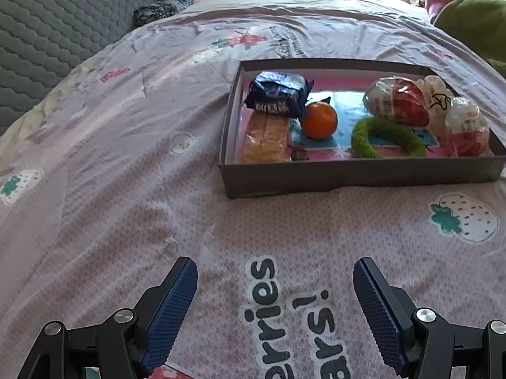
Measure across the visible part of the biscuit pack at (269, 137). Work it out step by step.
Physical size ≈ 3.8 cm
Edges: (244, 137), (287, 137)
Size in pixels = 287 - 244 = 43 px
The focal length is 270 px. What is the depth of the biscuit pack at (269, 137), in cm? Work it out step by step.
Depth = focal length × physical size / size in pixels = 270 × 3.8 / 43 = 23.9 cm
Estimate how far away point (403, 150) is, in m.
0.26
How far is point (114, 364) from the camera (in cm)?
5.0
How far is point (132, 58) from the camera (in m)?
0.49
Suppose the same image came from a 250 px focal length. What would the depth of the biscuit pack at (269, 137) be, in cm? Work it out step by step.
Depth = focal length × physical size / size in pixels = 250 × 3.8 / 43 = 22.1 cm
